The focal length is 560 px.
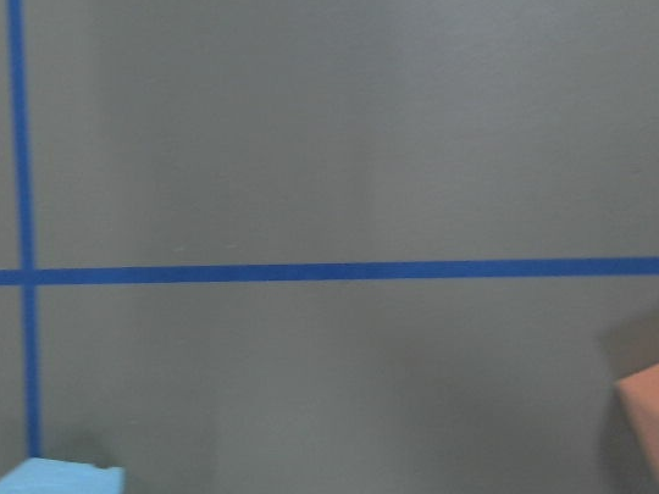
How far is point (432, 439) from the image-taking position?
333mm

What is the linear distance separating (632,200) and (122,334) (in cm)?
30.8

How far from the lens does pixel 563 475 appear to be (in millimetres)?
327

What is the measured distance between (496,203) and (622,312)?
0.307 feet

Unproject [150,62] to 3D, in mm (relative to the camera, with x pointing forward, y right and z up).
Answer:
(333, -107, 110)

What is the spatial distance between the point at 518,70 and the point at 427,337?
0.523 ft

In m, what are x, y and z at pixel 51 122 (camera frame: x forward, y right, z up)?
(0.343, -0.170, 0.076)

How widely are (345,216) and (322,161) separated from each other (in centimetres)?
3.5

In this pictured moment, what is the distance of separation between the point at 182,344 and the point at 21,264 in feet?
0.376

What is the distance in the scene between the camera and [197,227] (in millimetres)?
338

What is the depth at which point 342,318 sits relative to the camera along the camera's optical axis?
33.3cm

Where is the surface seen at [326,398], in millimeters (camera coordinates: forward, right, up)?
(338, -2, -90)

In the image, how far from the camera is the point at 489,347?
0.325m

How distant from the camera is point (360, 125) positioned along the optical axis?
1.061 feet

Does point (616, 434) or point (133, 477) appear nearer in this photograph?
point (616, 434)

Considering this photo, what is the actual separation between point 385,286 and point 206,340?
11.3cm

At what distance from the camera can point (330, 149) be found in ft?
1.071

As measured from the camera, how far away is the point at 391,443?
33.6cm

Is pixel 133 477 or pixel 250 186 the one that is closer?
pixel 250 186

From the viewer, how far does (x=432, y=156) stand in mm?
321

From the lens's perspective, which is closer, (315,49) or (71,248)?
(315,49)
